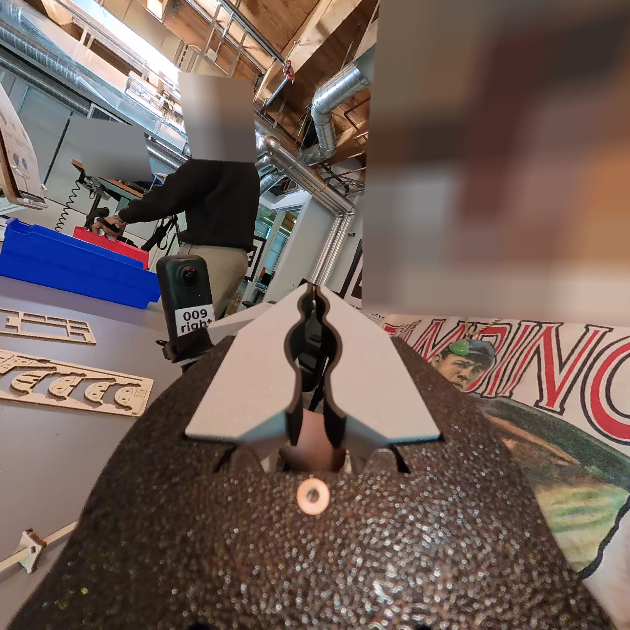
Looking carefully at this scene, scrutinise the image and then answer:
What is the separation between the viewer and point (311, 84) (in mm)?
3271

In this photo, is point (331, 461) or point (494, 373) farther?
point (331, 461)

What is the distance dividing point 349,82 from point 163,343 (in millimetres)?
2585

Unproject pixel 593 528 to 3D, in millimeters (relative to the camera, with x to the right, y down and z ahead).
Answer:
(186, 143, 177)

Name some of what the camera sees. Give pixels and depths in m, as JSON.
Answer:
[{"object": "grey table", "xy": [68, 460], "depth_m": 0.197}]

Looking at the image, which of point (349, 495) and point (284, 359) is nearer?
point (349, 495)

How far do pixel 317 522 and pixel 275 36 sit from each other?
13.825ft

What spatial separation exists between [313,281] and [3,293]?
3921 mm

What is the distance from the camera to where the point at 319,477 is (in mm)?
53

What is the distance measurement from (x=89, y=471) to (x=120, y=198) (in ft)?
10.469

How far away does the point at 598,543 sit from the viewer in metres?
0.174

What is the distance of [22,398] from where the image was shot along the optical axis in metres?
0.232

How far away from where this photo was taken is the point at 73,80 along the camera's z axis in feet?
14.051

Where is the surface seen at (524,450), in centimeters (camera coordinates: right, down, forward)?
(16.5, 10.6, 20.8)

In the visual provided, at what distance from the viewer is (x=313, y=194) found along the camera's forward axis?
3901 millimetres

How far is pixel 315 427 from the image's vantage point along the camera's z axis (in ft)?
1.229

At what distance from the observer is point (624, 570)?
0.167 metres

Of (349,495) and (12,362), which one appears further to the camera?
(12,362)
